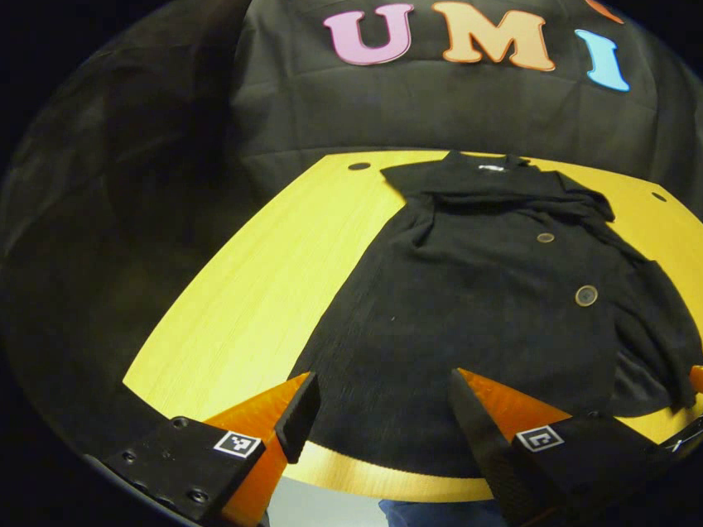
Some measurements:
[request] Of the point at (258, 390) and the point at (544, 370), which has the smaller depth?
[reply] The point at (544, 370).
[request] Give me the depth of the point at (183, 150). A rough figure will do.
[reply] Around 54 cm.
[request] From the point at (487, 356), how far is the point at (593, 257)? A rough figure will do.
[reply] Around 19 cm.
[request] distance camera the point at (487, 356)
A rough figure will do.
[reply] Around 17 cm.
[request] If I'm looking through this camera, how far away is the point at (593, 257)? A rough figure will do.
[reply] Around 20 cm.
